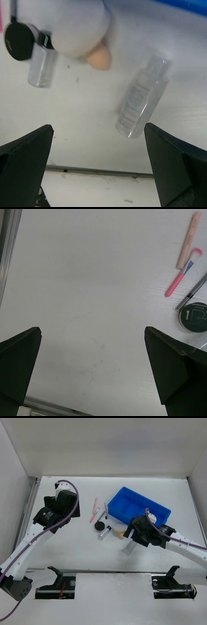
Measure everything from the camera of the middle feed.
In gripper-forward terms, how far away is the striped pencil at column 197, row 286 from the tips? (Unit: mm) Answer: 194 millimeters
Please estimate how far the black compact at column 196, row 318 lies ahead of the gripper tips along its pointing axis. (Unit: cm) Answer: 12.8 centimeters
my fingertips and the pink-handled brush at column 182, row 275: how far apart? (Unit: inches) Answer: 12.3 inches
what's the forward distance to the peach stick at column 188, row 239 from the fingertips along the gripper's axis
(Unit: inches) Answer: 11.0 inches
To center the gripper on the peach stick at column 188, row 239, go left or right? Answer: Right
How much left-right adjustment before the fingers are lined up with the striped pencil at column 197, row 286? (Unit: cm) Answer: 22.1 centimeters right
